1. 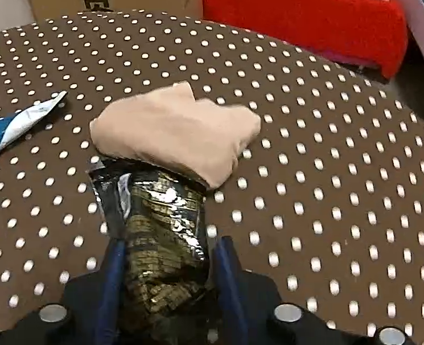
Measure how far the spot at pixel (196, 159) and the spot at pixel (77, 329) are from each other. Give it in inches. 3.1 in
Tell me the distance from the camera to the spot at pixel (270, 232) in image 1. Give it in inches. 5.4 in
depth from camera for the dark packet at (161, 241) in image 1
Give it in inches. 4.5 in
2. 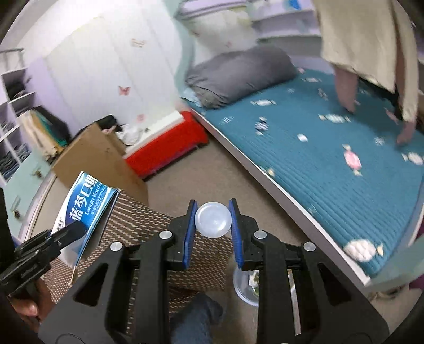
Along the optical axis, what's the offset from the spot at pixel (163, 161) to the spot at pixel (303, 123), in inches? -32.7 in
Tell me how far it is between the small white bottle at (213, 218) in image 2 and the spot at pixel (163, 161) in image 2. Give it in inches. 60.0 in
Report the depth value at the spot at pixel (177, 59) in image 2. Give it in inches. 55.3 in
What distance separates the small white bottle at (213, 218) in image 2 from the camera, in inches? 4.2 in
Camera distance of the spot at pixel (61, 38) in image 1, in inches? 8.5 in
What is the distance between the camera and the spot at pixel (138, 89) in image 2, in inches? 56.0 in
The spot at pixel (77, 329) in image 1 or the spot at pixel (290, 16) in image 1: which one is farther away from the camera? the spot at pixel (290, 16) in image 1
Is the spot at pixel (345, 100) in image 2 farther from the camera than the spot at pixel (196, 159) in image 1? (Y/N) Y
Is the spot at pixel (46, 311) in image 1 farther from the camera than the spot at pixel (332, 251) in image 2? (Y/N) N
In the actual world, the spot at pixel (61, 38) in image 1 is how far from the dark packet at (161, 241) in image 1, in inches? 7.0 in
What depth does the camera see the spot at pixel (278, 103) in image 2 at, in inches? 37.5 in
